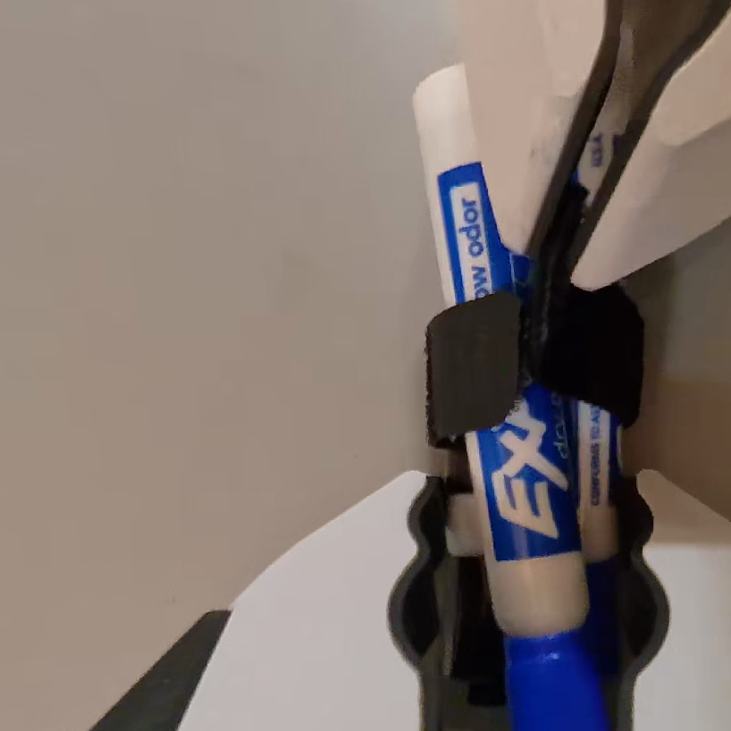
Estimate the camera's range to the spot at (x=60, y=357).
About 16.8 centimeters.

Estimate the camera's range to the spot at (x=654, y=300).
About 15.4 centimeters.

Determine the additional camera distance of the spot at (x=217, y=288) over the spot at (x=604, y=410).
About 5.1 centimeters.

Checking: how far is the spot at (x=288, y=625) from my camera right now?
About 9.1 centimeters.

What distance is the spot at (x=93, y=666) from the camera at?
About 15.0 centimeters.

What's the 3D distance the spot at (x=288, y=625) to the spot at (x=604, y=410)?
About 6.2 centimeters.

